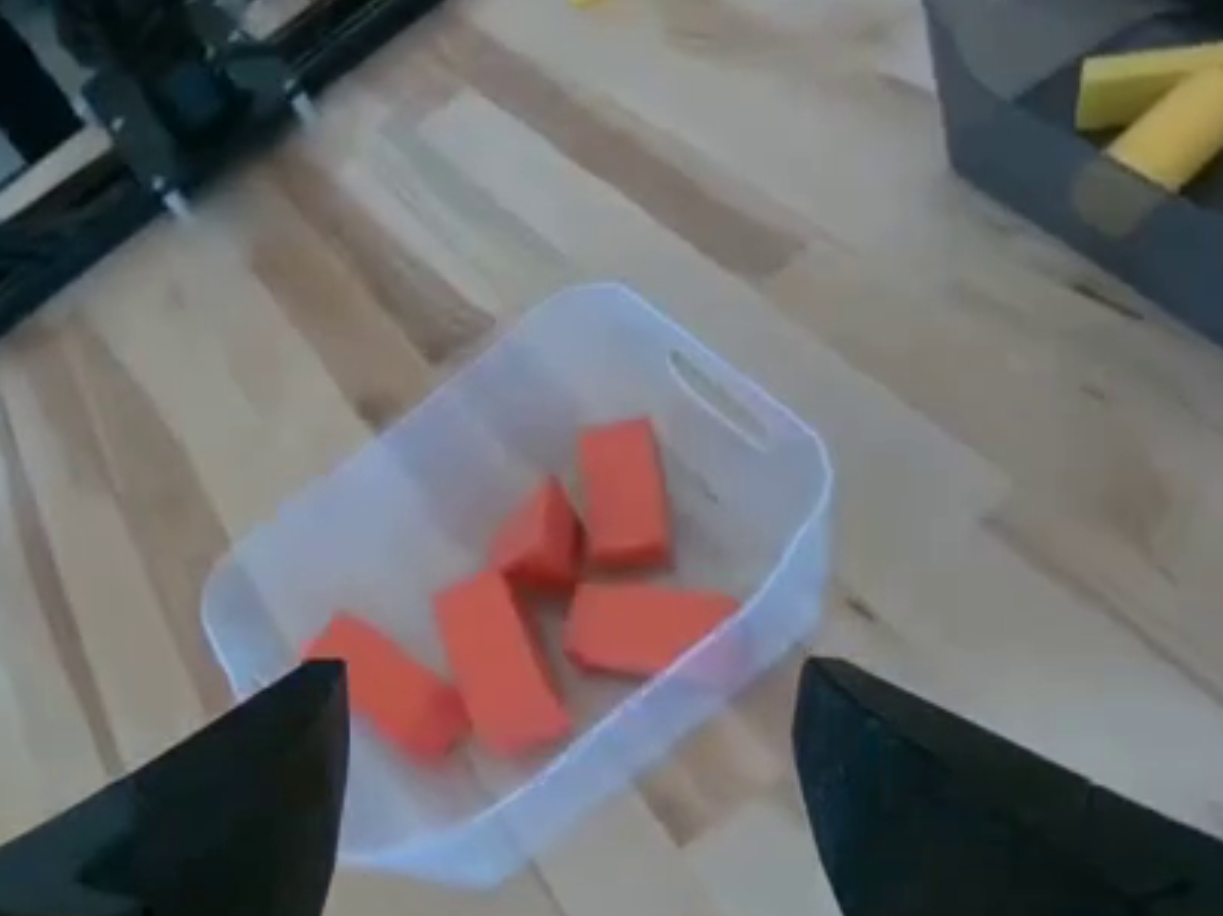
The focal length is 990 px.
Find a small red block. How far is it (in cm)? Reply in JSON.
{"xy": [406, 701], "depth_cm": 36.3}
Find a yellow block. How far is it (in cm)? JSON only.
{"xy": [1124, 77], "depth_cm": 38.8}
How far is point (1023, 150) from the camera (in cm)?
37.5
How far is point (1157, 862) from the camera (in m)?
0.062
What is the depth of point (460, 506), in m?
0.415
